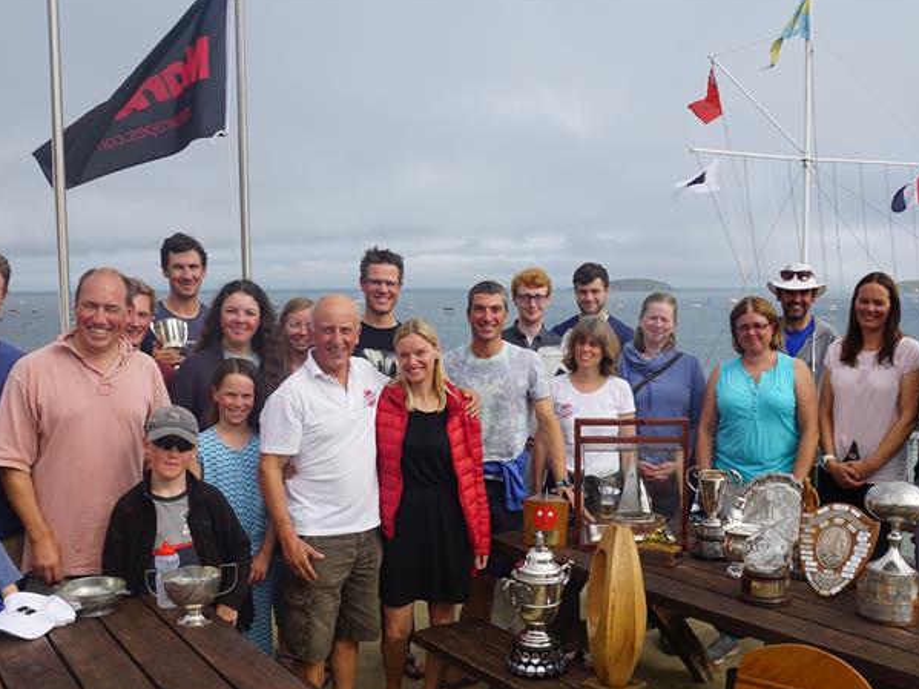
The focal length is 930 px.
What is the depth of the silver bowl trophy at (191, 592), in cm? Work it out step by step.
Edges: (155, 579), (237, 579)
Physical span ≈ 26.3 cm
Span in pixels = 237 − 155 = 82 px
Distance = focal length × physical span / span in pixels = 930 × 26.3 / 82 = 298.3 cm
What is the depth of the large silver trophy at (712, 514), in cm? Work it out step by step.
Edges: (716, 469), (714, 561)
Physical span ≈ 37.5 cm
Span in pixels = √((716 − 714)² + (561 − 469)²) = 92 px
Distance = focal length × physical span / span in pixels = 930 × 37.5 / 92 = 379.1 cm
